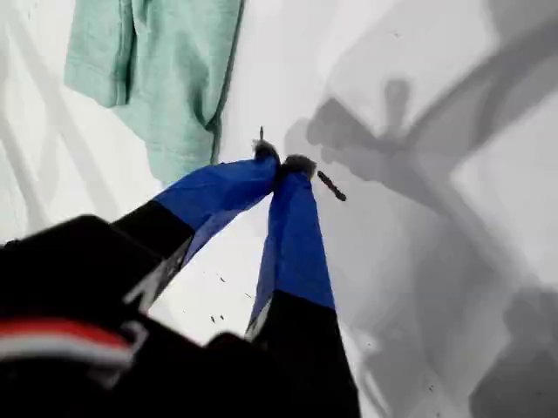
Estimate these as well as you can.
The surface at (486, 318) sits 15.4 cm from the camera.
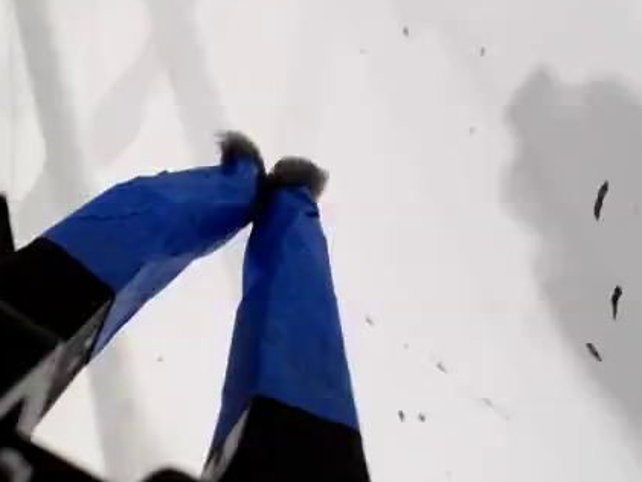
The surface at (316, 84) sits 34.9 cm from the camera.
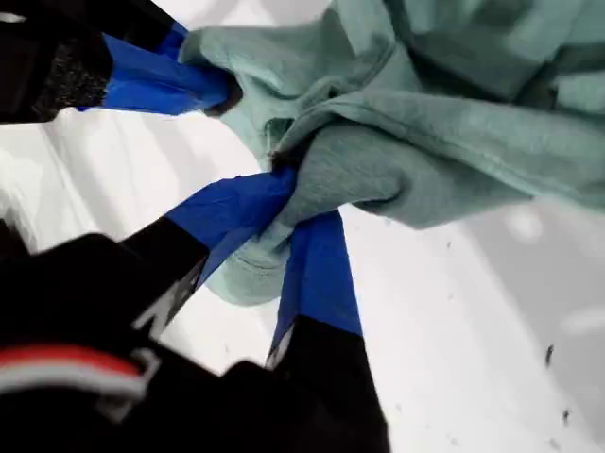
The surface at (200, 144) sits 39.5 cm from the camera.
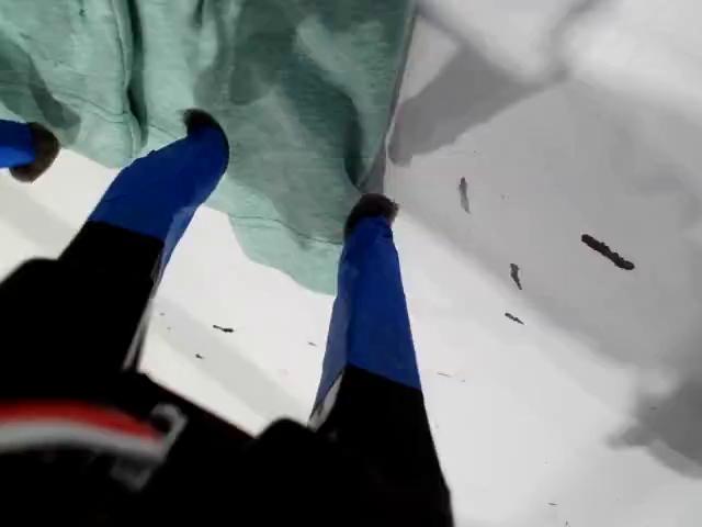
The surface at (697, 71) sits 12.3 cm from the camera.
